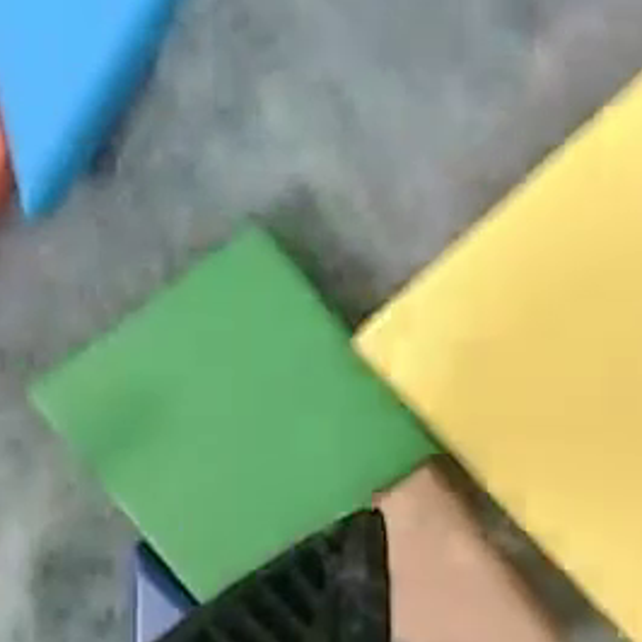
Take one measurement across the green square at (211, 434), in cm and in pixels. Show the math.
True size ~ 3.6 cm
Opposite edges: (118, 505), (350, 331)
Size in pixels = sqrt((350 - 118)**2 + (505 - 331)**2) = 290 px
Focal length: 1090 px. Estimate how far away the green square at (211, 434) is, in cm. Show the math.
Distance = focal length * true size / size in pixels = 1090 * 3.6 / 290 = 13.5 cm
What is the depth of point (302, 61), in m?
0.13
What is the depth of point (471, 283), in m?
0.13
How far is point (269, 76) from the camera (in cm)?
13.2
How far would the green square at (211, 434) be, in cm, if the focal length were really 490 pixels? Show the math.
Distance = focal length * true size / size in pixels = 490 * 3.6 / 290 = 6.1 cm
